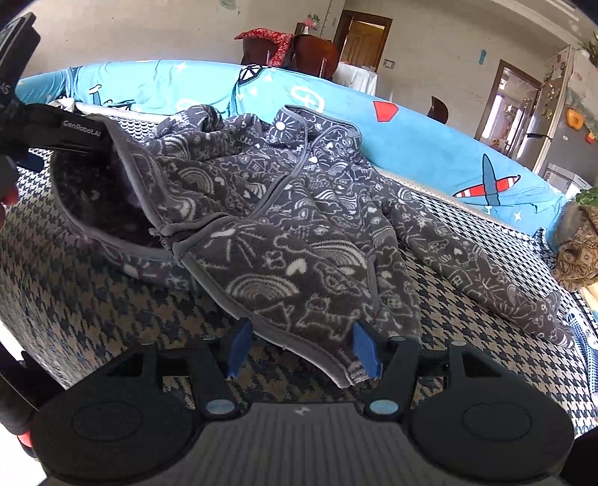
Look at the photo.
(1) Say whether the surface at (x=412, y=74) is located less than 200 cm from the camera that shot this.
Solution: no
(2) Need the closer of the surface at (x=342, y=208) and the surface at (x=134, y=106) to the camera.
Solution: the surface at (x=342, y=208)
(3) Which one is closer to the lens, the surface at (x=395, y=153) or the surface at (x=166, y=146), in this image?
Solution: the surface at (x=166, y=146)
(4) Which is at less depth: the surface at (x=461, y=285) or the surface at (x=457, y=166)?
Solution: the surface at (x=461, y=285)
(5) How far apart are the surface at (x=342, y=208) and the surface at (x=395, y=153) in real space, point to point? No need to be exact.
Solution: about 29 cm
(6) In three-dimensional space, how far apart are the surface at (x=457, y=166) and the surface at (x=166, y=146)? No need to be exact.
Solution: about 58 cm
